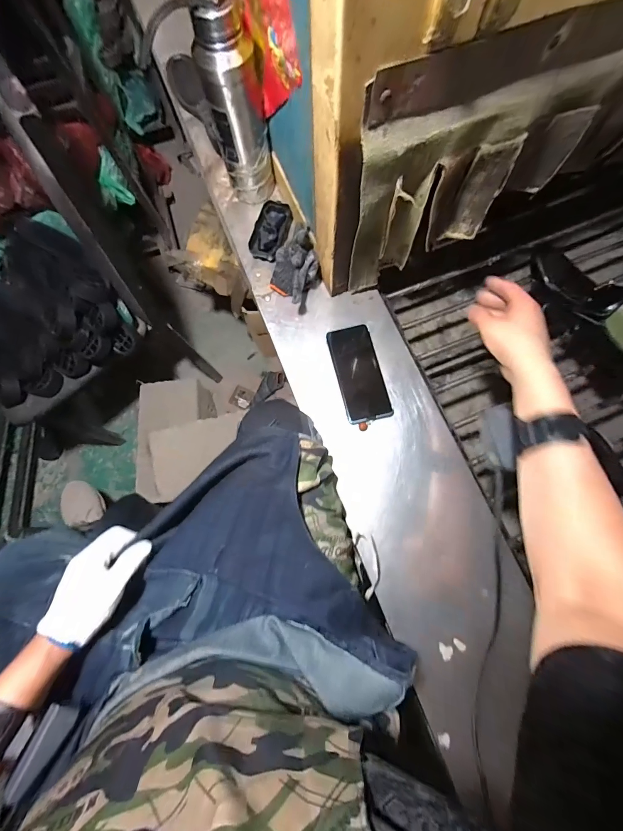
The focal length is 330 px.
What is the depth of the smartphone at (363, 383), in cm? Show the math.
Edges: (336, 330), (366, 427)
Actual size across the view ≈ 16.5 cm
Apparent size = √((366 - 336)² + (427 - 330)²) = 102 px
Distance from the camera = focal length × actual size / apparent size = 330 × 16.5 / 102 = 53.4 cm
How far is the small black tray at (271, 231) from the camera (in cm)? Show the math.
Edges: (281, 202), (261, 260)
Actual size across the view ≈ 11.3 cm
Apparent size = √((281 - 261)² + (260 - 202)²) = 61 px
Distance from the camera = focal length × actual size / apparent size = 330 × 11.3 / 61 = 61.1 cm
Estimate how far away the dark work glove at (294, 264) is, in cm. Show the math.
Edges: (308, 227), (280, 294)
Actual size across the view ≈ 12.2 cm
Apparent size = √((308 - 280)² + (294 - 227)²) = 73 px
Distance from the camera = focal length × actual size / apparent size = 330 × 12.2 / 73 = 55.2 cm
